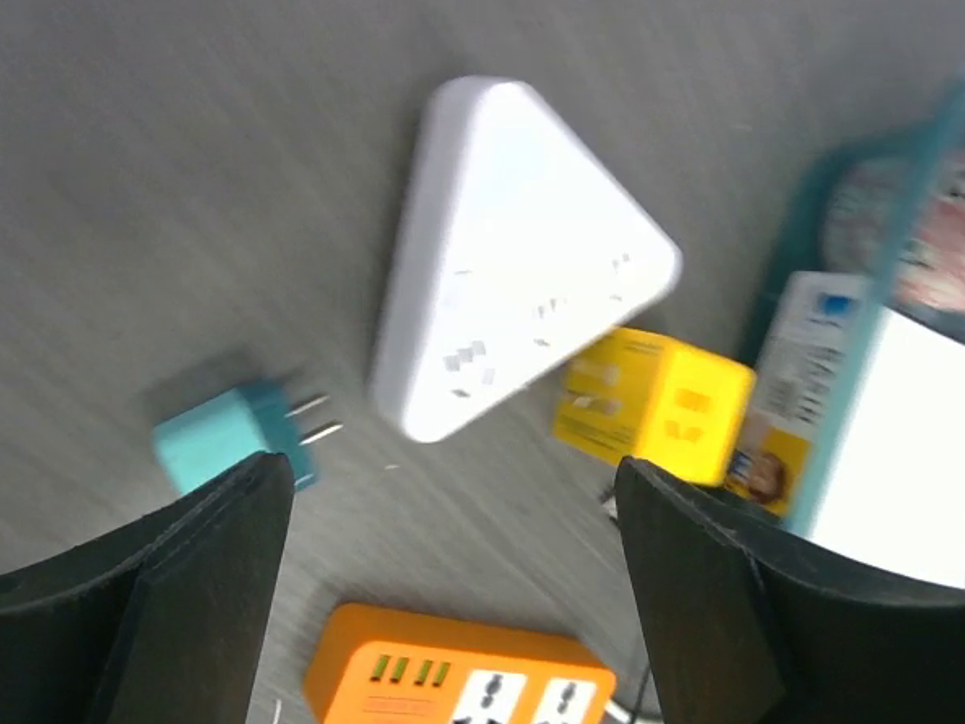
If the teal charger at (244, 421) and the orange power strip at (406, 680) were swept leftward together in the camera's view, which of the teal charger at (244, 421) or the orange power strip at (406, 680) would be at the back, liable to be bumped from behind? The orange power strip.
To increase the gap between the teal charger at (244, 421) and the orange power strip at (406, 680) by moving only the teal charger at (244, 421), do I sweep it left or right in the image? Left.
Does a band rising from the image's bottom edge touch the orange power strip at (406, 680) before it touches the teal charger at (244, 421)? Yes.
